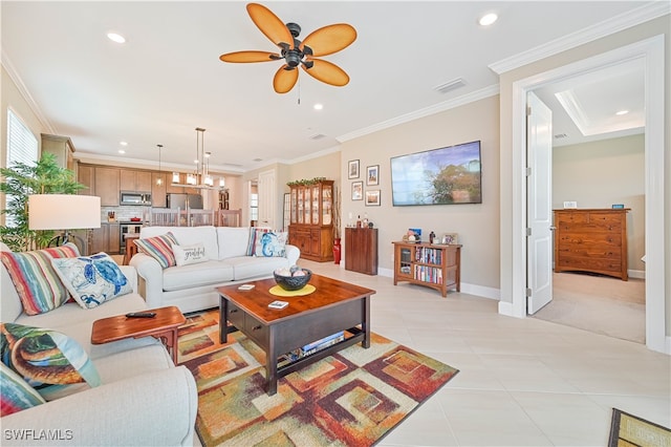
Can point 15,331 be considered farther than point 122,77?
No

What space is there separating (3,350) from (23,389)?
0.52ft

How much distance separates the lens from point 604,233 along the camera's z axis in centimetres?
479

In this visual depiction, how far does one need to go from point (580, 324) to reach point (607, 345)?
0.47 meters

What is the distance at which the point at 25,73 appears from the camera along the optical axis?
3.10 meters

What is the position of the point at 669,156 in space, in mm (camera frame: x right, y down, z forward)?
(2607, -520, 2117)

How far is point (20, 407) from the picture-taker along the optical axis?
2.21 feet

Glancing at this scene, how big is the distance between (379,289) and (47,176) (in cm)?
399

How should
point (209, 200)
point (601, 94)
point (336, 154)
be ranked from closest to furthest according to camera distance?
1. point (601, 94)
2. point (336, 154)
3. point (209, 200)

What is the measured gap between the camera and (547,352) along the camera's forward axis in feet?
7.14

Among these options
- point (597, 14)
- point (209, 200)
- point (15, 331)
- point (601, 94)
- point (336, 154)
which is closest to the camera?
point (15, 331)

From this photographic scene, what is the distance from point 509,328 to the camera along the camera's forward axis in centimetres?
260

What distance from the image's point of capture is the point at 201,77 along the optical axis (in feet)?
10.4

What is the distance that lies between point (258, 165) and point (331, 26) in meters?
7.13

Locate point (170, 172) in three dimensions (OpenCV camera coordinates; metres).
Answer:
(-5.05, -1.55, 8.29)

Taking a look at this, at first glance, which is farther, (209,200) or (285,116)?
(209,200)

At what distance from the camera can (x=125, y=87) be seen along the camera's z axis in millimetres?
3430

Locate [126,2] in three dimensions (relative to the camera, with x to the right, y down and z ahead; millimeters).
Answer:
(-1591, -1678, 2062)

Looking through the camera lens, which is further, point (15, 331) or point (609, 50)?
point (609, 50)

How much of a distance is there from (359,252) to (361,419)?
373 centimetres

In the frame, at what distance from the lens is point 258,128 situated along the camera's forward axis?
16.6ft

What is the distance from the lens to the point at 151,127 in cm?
497

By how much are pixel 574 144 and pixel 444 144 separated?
11.6ft
